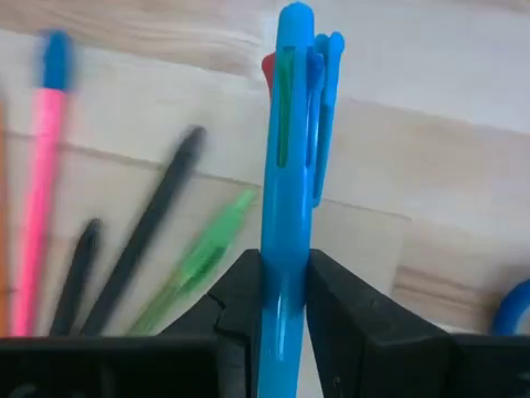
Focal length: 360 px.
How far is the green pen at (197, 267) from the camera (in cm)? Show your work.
Physical span ≈ 1.3 cm
Edge pixels: (184, 257), (208, 275)
Span in pixels = √((208 − 184)² + (275 − 257)²) = 30 px
Depth = focal length × physical span / span in pixels = 360 × 1.3 / 30 = 15.6 cm
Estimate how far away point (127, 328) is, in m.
0.17
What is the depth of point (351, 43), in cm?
14.8
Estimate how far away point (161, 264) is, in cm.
16.9
